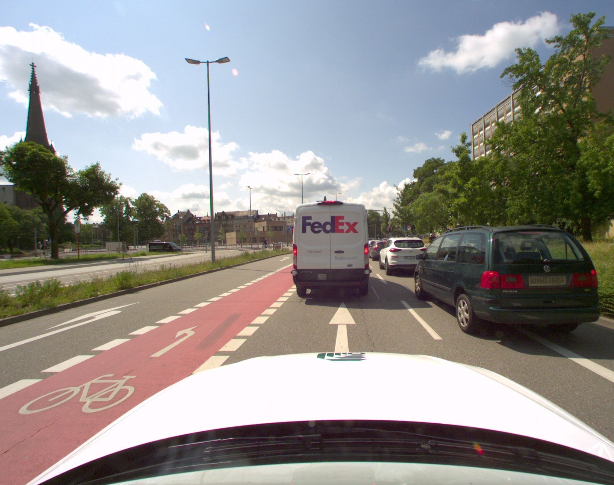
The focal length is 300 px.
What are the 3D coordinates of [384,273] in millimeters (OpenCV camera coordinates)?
(3614, 1400, 13387)

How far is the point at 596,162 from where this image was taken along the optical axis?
49.0ft

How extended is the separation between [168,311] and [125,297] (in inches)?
112

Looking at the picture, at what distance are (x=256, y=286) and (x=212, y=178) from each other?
10.3 meters

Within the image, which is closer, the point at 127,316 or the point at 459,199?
the point at 127,316

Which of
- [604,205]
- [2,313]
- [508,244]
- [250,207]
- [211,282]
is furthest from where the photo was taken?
[250,207]

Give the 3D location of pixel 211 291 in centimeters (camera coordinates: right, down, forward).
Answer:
(-293, 152, 960)

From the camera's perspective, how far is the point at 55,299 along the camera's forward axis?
7788mm

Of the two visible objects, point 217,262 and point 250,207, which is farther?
point 250,207

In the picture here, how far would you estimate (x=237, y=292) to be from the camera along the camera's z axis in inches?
363

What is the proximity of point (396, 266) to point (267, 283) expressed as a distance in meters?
5.27

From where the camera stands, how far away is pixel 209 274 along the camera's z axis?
47.2 feet

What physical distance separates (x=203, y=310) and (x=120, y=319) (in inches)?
60.4

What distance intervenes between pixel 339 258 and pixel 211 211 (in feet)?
42.2

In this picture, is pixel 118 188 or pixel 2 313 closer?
pixel 2 313

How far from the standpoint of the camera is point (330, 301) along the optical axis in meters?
7.35

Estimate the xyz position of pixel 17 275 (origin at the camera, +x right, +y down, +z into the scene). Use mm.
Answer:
(-17486, 1960, 20056)

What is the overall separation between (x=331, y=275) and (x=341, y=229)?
116 cm

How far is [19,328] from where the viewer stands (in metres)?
5.94

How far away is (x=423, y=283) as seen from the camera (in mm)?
7031

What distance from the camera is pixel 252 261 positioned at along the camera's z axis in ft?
71.3

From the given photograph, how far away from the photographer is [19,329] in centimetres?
589

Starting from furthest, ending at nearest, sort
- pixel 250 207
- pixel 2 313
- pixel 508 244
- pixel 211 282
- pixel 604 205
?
pixel 250 207 → pixel 604 205 → pixel 211 282 → pixel 2 313 → pixel 508 244
